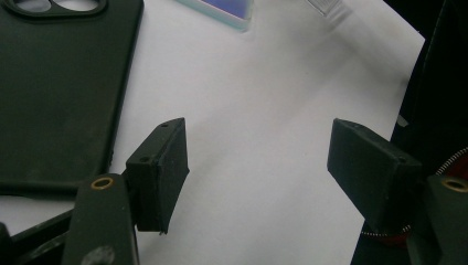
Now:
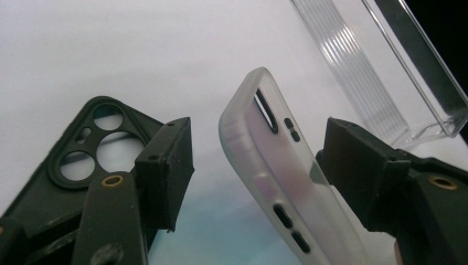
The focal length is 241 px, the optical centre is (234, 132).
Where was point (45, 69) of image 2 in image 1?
out of view
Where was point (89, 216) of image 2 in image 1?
on the gripper
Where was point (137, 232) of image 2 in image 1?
on the gripper
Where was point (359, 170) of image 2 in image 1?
on the gripper
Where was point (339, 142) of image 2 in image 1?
on the gripper
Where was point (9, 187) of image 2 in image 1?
out of view
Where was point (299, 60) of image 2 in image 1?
out of view
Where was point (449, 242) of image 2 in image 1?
on the gripper
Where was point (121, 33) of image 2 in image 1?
out of view
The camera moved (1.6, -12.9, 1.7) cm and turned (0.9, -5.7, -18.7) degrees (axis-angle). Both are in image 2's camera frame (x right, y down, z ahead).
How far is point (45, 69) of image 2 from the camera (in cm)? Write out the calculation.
In image 1: out of view, so can't triangulate
Depth ≈ 16.1 cm
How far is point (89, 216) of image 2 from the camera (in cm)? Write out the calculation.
In image 1: it moves with the camera, so can't triangulate
Depth ≈ 5.5 cm
